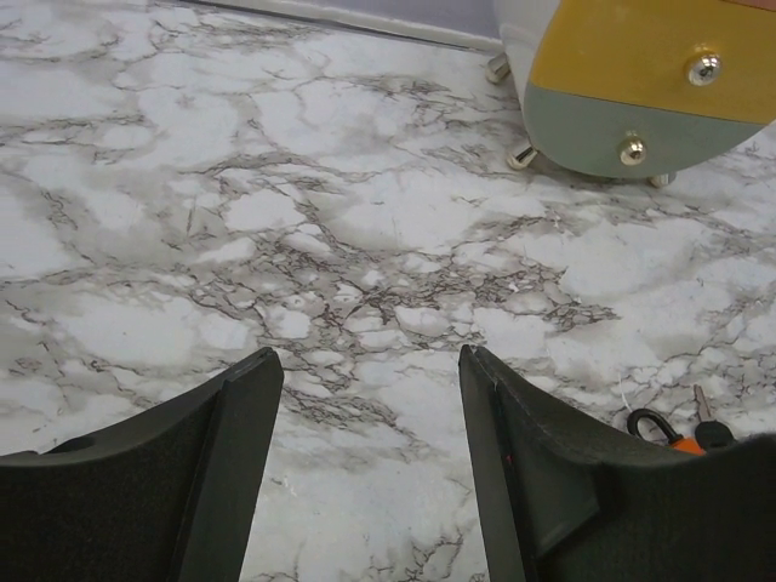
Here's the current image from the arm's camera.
need to line the fingers up with the key, which way, left or right? Reply in plain English.
For the key, it's right.
how much further forward from the jaw tips to the key
Reply in plain English.
The key is 5.5 cm ahead.
